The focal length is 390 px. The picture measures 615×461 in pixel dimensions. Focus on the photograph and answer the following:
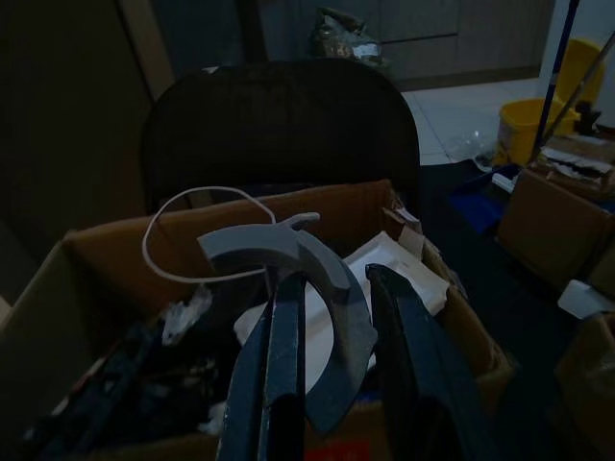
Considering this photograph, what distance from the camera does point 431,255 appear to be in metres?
0.40

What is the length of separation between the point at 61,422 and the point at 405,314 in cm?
40.2

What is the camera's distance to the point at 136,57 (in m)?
0.67

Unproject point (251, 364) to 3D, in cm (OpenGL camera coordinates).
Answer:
(-1.1, -2.6, -7.3)

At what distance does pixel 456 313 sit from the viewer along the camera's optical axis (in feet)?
1.15

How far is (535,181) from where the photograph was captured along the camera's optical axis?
96.7cm

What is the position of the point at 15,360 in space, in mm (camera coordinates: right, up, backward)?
(-288, -133, -386)

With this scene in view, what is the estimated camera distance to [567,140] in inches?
36.62

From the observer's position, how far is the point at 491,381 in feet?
0.95

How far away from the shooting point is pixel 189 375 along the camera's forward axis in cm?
40.6

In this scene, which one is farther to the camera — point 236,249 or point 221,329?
point 221,329

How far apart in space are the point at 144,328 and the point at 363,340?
17.42 inches

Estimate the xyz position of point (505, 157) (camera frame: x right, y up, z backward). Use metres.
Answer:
(0.709, 0.247, -1.397)

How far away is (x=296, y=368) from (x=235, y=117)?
0.52 m

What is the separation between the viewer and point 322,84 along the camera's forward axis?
0.52 meters

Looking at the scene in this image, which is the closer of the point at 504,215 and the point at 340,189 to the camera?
the point at 340,189

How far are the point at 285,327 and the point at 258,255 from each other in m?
0.03

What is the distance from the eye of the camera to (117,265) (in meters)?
0.52

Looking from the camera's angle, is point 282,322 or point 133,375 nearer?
point 282,322

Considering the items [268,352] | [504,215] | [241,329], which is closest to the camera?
[268,352]

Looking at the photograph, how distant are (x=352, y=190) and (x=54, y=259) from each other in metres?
0.38

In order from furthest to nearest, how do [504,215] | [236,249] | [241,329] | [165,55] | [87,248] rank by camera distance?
[504,215] → [165,55] → [87,248] → [241,329] → [236,249]

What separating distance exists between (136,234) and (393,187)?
1.107 feet
